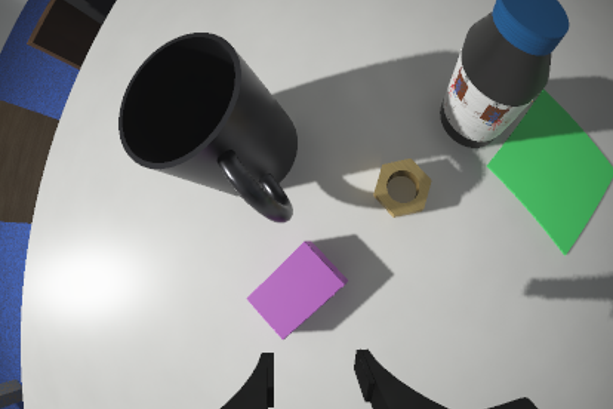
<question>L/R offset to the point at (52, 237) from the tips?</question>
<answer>28.3 cm left</answer>
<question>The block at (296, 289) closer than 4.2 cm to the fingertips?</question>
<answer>no</answer>
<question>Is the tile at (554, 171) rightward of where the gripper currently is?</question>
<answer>yes</answer>
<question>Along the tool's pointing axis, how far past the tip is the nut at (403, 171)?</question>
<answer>7.7 cm</answer>
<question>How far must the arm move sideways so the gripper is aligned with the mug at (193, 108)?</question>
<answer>7.3 cm left</answer>
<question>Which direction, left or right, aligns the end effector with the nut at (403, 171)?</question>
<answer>right</answer>
